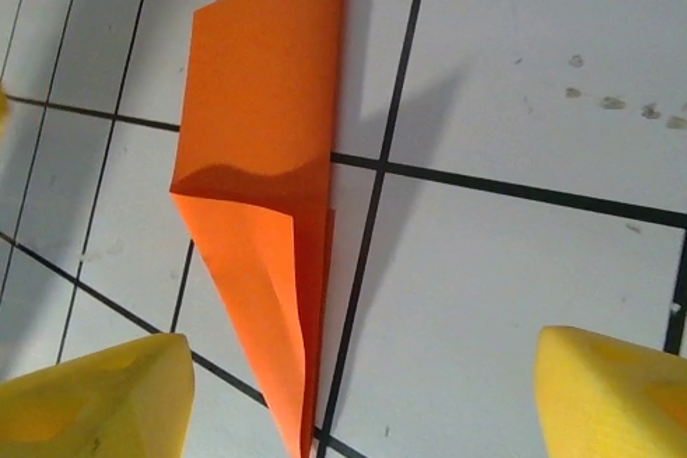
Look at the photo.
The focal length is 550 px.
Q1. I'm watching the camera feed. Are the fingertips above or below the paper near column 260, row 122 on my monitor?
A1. below

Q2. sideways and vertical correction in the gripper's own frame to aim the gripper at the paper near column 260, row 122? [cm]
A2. 4.1 cm left; 2.3 cm down

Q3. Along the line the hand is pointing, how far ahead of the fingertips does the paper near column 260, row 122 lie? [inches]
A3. 6.1 in

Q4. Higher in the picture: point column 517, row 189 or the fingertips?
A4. point column 517, row 189

